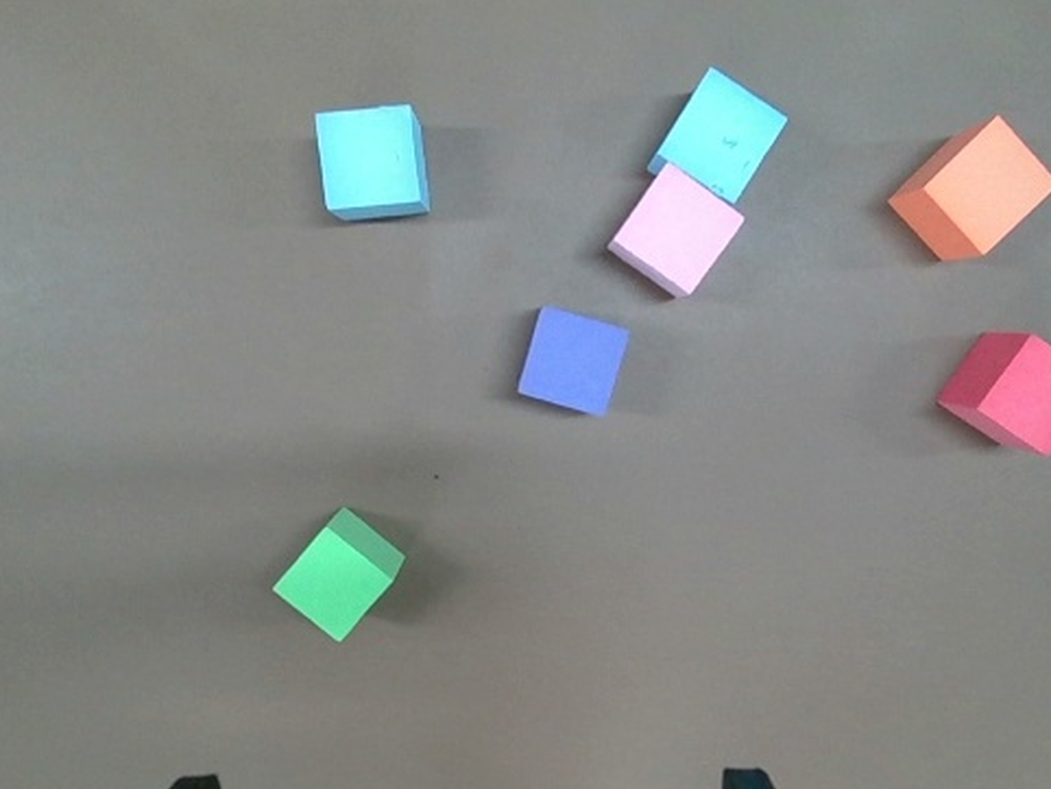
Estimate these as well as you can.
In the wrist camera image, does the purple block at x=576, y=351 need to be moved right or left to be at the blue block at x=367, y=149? left
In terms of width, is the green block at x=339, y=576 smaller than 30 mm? No
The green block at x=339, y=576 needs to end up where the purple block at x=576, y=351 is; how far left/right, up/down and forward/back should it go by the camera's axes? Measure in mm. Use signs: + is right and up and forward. (156, 148, -2)
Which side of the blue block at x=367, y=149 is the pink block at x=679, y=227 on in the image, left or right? right
